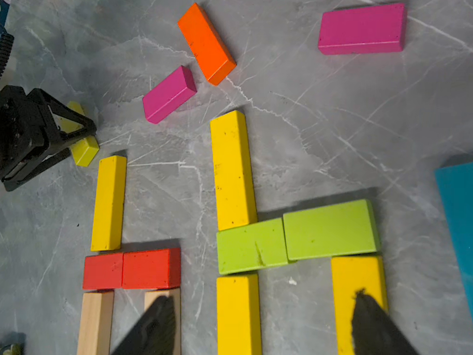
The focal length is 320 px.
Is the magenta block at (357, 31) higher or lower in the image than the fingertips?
Higher.

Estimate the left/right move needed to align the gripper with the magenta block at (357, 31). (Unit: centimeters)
7.6 centimetres to the right.

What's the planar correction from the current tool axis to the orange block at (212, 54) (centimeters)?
3.8 centimetres to the left; 1.4 centimetres up.

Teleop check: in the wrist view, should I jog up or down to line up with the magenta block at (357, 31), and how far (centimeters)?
4.6 centimetres up.

